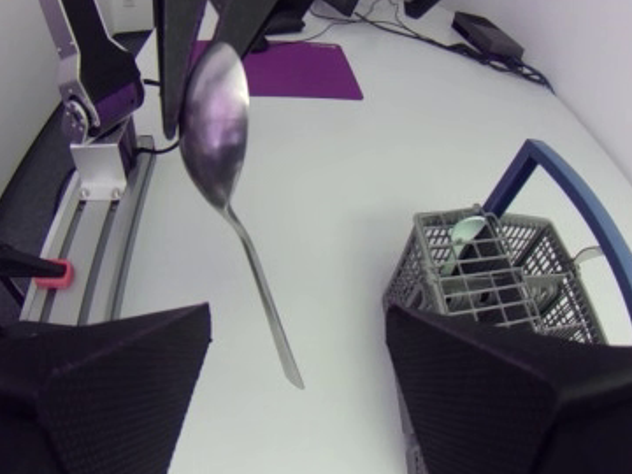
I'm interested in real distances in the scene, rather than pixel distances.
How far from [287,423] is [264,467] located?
43 millimetres

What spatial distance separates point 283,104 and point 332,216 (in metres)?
0.254

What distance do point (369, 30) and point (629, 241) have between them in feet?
2.534

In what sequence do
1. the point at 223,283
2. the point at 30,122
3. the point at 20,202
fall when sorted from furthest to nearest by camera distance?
1. the point at 30,122
2. the point at 20,202
3. the point at 223,283

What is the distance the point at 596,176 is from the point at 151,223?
75.6cm

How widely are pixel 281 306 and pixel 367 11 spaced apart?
39.17 inches

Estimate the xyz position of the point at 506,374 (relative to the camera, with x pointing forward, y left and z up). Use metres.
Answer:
(0.057, -0.031, -0.023)

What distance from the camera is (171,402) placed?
0.086m

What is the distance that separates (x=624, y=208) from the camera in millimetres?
573

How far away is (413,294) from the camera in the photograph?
31.1 cm

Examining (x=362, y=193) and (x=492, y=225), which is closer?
(x=492, y=225)

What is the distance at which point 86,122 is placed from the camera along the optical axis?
33.0 cm

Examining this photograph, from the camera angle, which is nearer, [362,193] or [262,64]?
[362,193]

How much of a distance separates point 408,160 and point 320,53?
367 millimetres

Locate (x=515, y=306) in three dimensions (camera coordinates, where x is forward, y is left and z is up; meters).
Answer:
(0.256, -0.141, -0.051)

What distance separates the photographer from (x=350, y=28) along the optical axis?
0.905 meters

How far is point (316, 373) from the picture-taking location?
1.119 feet

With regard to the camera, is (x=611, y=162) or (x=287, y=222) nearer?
(x=287, y=222)

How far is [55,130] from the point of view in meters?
1.614

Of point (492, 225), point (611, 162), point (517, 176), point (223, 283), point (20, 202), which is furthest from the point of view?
point (20, 202)

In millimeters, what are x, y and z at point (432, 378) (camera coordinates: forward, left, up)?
(86, -27, -33)

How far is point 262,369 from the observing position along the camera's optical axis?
0.338 meters

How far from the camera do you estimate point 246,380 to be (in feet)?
1.079
